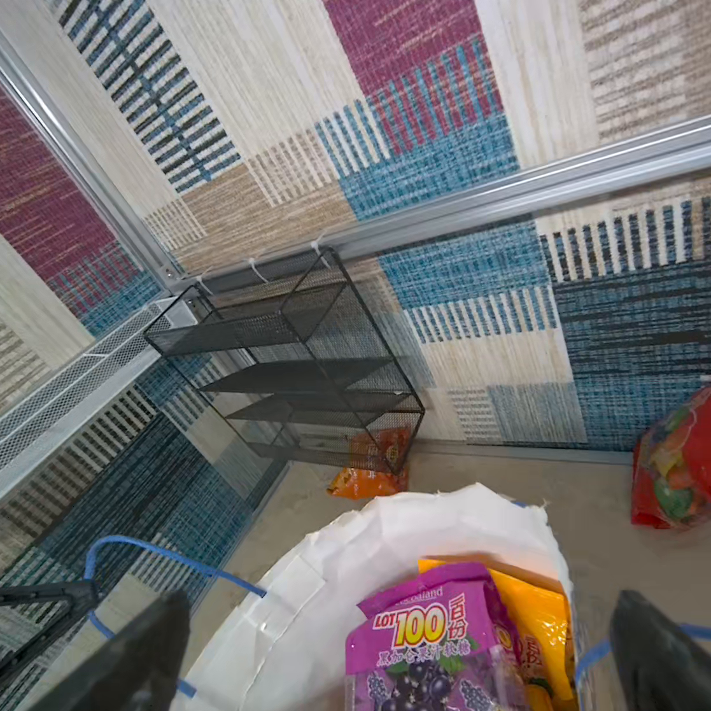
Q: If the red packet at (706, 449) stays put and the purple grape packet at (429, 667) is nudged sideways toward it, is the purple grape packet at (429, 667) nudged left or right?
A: Right.
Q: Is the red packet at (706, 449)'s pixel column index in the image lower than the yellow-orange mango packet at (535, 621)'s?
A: No.
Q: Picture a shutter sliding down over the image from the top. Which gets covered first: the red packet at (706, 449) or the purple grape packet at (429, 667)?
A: The red packet.
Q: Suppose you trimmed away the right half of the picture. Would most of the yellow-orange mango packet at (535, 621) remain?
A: No.
